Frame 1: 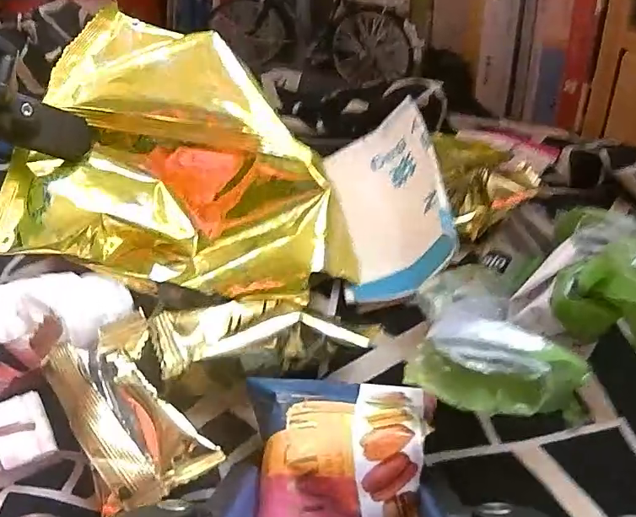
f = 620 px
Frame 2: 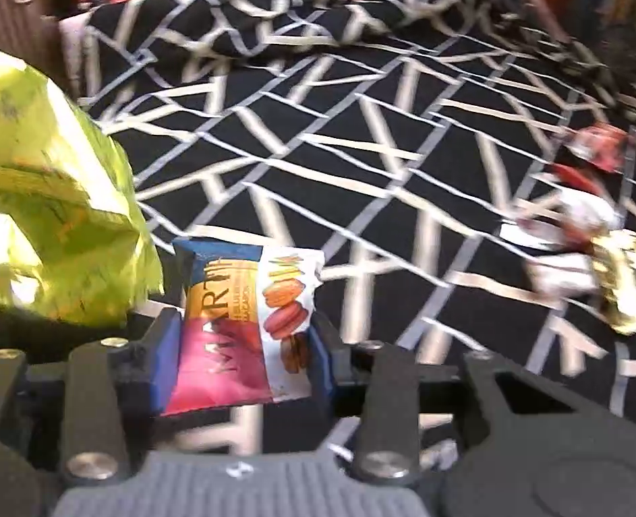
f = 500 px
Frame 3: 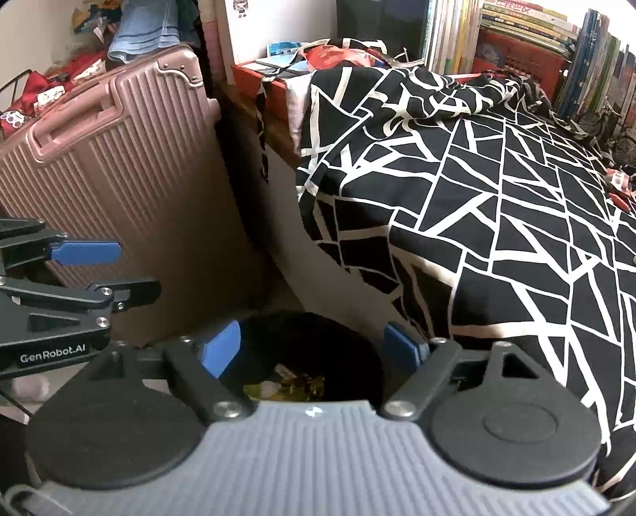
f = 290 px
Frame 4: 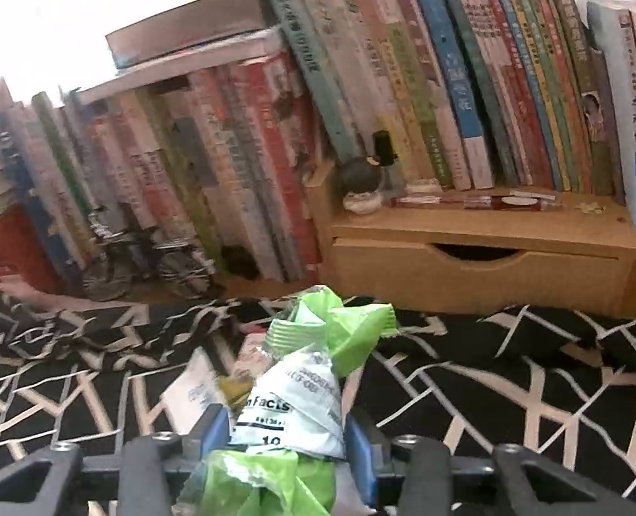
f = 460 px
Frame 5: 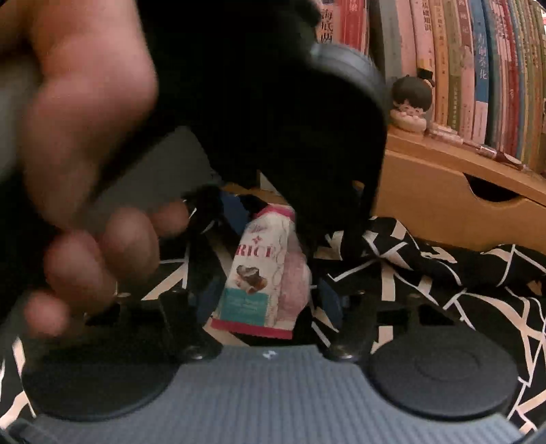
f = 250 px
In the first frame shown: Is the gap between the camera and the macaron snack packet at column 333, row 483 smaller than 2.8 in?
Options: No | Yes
No

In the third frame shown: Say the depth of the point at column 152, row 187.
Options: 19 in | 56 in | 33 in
19 in

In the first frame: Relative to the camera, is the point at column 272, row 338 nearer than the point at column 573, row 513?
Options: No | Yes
No

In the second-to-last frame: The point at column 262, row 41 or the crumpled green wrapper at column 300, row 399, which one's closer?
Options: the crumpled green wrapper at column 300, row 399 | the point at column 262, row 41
the crumpled green wrapper at column 300, row 399

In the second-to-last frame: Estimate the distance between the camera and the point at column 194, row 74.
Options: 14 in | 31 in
14 in

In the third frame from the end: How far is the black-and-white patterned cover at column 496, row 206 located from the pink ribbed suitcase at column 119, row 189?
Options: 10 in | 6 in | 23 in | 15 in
23 in

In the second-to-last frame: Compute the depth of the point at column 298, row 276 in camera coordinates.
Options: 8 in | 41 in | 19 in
19 in

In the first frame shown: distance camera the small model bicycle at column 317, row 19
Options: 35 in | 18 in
18 in

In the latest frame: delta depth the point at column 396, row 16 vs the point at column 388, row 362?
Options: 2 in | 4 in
4 in

